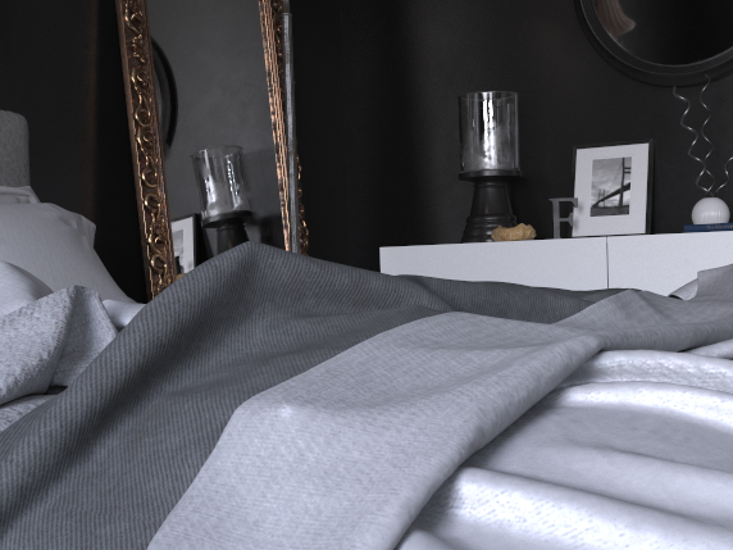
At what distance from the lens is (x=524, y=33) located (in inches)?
191

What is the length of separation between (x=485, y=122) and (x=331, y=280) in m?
3.51

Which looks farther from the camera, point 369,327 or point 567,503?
point 369,327

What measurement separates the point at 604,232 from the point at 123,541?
12.8 ft

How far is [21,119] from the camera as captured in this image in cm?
342

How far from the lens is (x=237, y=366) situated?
109 centimetres

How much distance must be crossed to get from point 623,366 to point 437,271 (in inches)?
131

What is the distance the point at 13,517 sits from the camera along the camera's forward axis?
3.05ft

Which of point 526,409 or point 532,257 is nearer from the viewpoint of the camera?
point 526,409

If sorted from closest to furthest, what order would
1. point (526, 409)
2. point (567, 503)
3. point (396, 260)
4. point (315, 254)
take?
point (567, 503) < point (526, 409) < point (396, 260) < point (315, 254)

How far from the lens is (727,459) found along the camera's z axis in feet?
2.80

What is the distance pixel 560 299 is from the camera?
150 cm

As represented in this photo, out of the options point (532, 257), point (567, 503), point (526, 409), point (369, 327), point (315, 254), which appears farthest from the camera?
point (315, 254)

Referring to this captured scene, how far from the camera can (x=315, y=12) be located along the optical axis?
5.13 m

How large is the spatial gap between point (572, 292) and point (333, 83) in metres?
3.39

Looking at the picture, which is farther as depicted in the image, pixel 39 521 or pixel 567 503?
pixel 39 521

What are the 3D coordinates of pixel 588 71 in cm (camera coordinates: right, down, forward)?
(92, -84, 472)

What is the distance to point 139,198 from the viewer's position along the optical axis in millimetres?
3905

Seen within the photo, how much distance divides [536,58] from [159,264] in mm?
1909

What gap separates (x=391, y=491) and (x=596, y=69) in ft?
13.6

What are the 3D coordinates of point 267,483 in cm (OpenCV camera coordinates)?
(-7, 16, 84)

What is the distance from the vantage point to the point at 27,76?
3640 millimetres

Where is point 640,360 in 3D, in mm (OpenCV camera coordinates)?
(250, 78, 1029)
